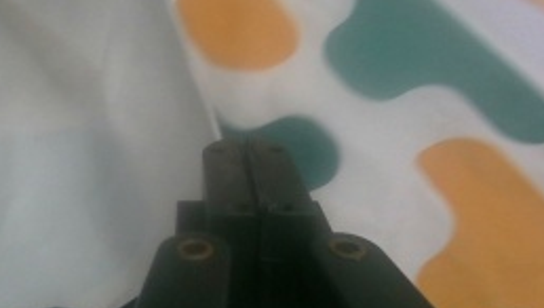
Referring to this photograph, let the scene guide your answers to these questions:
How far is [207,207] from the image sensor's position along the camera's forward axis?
0.082 meters

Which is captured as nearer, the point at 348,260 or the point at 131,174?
the point at 348,260

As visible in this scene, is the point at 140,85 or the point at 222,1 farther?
the point at 222,1

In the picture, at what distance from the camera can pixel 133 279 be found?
0.660ft

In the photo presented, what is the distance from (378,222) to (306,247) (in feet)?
0.600

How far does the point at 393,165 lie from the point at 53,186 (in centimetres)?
18.6

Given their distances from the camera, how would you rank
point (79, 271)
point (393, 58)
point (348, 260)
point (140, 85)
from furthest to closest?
1. point (393, 58)
2. point (140, 85)
3. point (79, 271)
4. point (348, 260)

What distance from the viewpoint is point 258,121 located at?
10.70 inches

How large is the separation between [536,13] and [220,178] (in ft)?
1.362

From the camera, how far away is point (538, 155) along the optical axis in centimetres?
27.1

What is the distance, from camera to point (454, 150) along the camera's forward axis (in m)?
0.279

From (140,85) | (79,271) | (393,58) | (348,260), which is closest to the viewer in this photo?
(348,260)

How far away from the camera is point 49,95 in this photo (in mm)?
240

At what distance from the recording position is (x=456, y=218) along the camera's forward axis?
0.259 metres

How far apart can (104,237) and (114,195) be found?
0.073ft

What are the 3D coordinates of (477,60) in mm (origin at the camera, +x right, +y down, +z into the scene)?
(120, -56, 291)

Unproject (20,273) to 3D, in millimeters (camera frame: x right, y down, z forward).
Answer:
(-114, 54, 194)

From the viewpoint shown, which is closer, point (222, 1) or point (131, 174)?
point (131, 174)

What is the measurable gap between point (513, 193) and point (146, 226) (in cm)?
19.4

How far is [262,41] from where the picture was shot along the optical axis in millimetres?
303

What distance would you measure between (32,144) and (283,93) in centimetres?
14.8

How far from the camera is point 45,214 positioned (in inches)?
8.24

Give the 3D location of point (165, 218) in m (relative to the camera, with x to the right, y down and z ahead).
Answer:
(-0.052, 0.031, 0.217)
